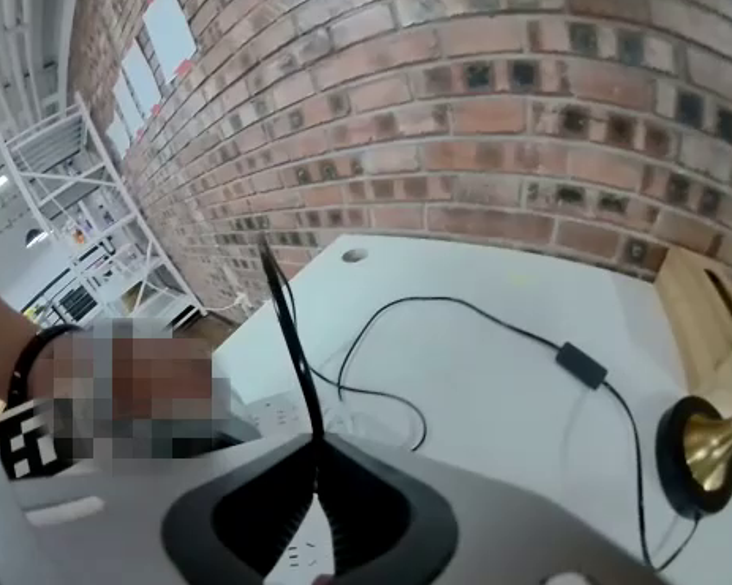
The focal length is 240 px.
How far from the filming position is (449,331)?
307mm

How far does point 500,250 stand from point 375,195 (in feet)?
0.888

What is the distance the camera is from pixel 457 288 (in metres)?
0.370

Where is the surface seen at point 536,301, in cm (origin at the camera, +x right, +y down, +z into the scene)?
(24.9, 0.8, 32.2)

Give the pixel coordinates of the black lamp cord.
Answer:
(581,366)

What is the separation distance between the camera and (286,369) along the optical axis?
0.968ft

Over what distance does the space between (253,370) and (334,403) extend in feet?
0.444

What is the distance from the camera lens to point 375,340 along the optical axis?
314 mm

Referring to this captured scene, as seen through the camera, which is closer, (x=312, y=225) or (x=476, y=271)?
(x=476, y=271)

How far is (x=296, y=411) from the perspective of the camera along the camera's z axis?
0.220m

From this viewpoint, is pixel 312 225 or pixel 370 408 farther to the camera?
pixel 312 225

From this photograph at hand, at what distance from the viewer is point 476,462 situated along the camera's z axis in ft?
0.590

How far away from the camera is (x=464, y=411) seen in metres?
0.220

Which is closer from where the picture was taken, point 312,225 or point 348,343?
point 348,343

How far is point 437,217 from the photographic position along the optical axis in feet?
1.544

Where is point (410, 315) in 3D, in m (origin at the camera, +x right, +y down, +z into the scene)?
(0.063, 0.032, 0.341)

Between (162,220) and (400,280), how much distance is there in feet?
5.071

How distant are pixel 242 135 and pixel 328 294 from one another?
515mm
